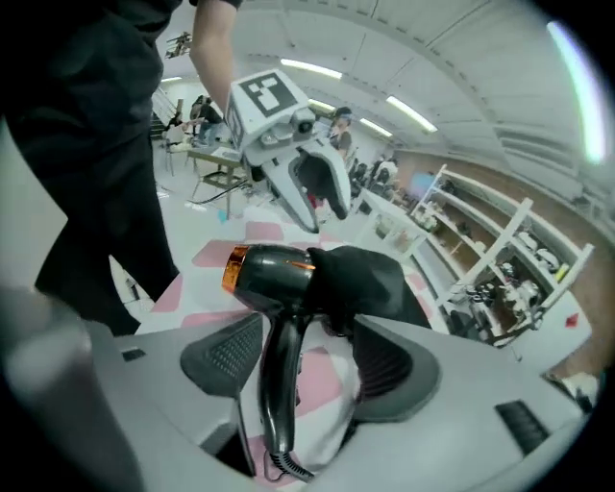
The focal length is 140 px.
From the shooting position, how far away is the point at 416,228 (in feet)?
4.41

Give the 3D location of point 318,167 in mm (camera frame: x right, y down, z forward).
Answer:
(17, -105, 184)

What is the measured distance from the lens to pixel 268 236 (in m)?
0.30

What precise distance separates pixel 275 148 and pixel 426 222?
1.81 m

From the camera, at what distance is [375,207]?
4.353ft

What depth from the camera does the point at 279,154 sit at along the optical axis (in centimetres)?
15.2

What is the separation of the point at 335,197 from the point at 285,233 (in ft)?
0.59

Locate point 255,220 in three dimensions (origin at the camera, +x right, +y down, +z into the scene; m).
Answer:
(-0.119, -0.057, 0.328)

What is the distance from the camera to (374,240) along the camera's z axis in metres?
2.53

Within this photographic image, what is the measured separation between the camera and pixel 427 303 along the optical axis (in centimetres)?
32.6

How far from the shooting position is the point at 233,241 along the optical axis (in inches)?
10.09

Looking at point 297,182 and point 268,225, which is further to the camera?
point 268,225

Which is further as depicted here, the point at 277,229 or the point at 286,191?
the point at 277,229

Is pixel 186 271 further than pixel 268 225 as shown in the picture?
No

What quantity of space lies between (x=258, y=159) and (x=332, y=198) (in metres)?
0.11

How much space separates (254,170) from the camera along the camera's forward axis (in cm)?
16.6

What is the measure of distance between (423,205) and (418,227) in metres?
2.06
